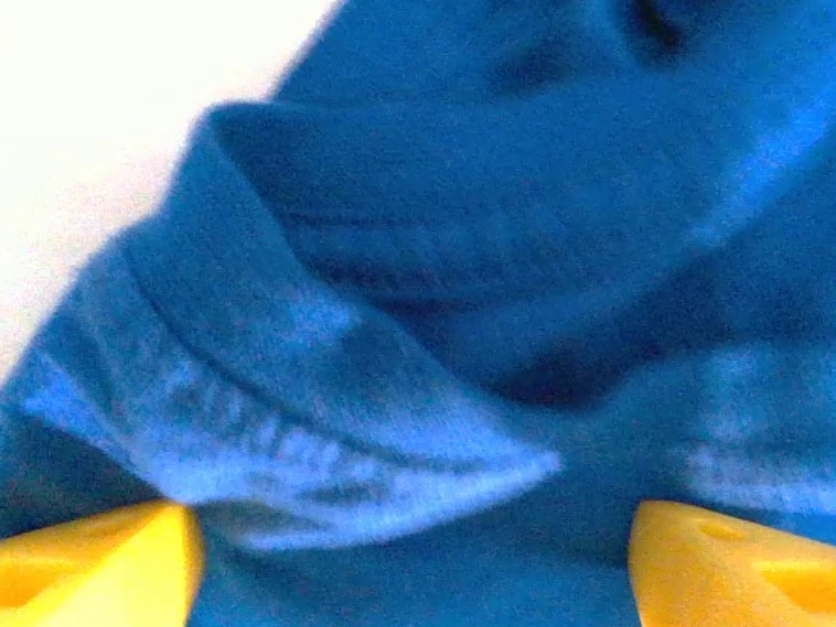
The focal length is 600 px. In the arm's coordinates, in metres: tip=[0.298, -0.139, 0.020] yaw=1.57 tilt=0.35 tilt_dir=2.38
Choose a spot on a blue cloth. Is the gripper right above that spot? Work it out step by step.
Blue cloth: pixel (541, 260)
Going straight down, the gripper lands at: (412, 529)
Gap right in the picture ≈ 0.018 m
Gap up in the picture ≈ 0.042 m
Picture right, in the arm's axes = (cos(yaw), sin(yaw)) = (cos(1.57), sin(1.57)) = (0.001, 1.000)
Picture up, in the arm's axes = (-sin(yaw), cos(yaw)) = (-1.000, 0.001)
Move = gap right × picture right + gap up × picture up = 0.018 × (0.001, 1.000) + 0.042 × (-1.000, 0.001) = (-0.042, 0.018) m
Target = tip + move = (0.298, -0.139) + (-0.042, 0.018) = (0.256, -0.121) m
Length of the move = √((-0.042)² + 0.018²) = 0.046 m
Lined up (within 0.02 m)? 0.046 ≥ 0.02, so no
